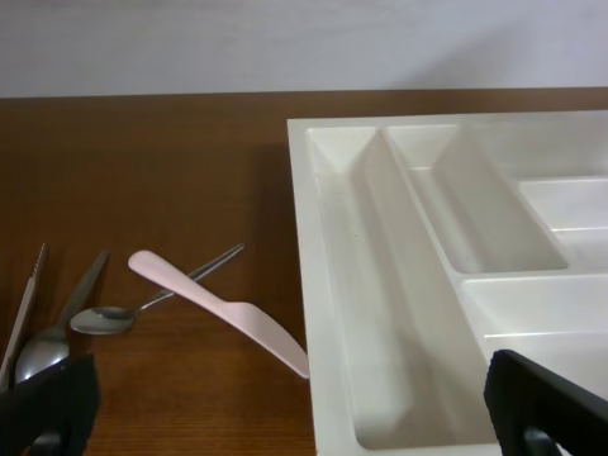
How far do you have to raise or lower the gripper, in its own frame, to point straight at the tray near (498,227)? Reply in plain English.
The up/down move of the end effector in its own frame that lines it up with the tray near (498,227) is 7.5 cm down.
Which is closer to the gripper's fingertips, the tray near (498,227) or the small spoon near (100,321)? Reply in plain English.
Should be the small spoon.
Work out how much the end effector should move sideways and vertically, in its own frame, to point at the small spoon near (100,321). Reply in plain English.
The gripper should go 13.2 cm to the left and 10.7 cm down.
